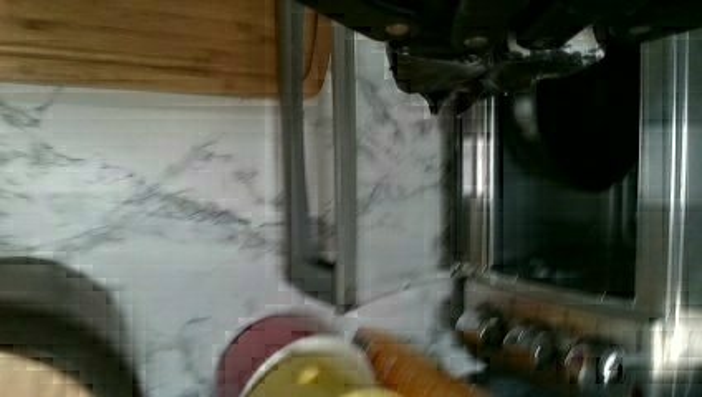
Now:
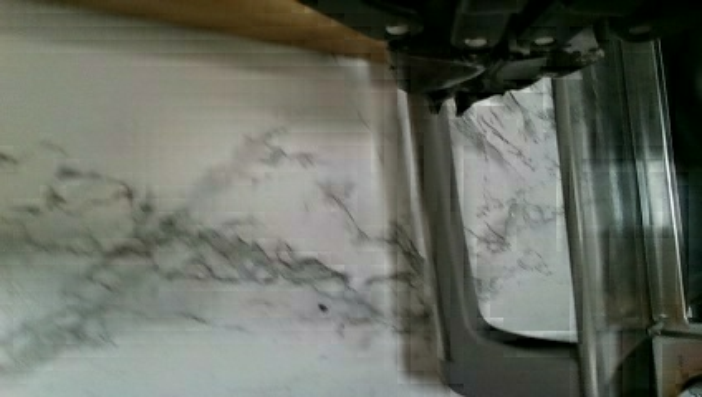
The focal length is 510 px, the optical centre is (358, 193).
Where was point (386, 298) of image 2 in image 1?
[272, 235]
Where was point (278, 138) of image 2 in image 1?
[211, 147]
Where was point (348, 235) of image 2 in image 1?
[250, 199]
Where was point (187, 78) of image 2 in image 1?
[162, 120]
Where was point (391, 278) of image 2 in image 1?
[277, 224]
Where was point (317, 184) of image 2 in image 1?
[232, 171]
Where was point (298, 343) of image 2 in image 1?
[217, 251]
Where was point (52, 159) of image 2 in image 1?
[99, 160]
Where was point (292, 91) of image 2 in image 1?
[220, 123]
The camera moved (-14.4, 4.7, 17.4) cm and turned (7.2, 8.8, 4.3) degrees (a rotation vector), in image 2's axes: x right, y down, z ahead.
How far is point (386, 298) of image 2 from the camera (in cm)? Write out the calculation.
Same point in image 1: (272, 235)
Lens distortion: small
Corrected for the turn = (272, 235) rotated by (-7.2, -8.8, -4.3) degrees = (192, 313)
Shift in x = 192 - 386 = -194 px
Pixels from centre = 192 - 358 = -166 px
Depth = (focal length * move right - pixels from centre * move ahead) / shift = (510 * (-14.4) - (-166) * 17.4) / (-194) = (-7344 - (-2888.4)) / (-194) = -4455.6 / (-194) = 23.0 cm
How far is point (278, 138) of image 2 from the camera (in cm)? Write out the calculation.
Same point in image 1: (211, 147)
Lens distortion: small
Corrected for the turn = (211, 147) rotated by (-7.2, -8.8, -4.3) degrees = (121, 225)
Shift in x = 121 - 278 = -157 px
Pixels from centre = 121 - 358 = -237 px
Depth = (focal length * move right - pixels from centre * move ahead) / shift = (510 * (-14.4) - (-237) * 17.4) / (-157) = (-7344 - (-4123.8)) / (-157) = -3220.2 / (-157) = 20.5 cm
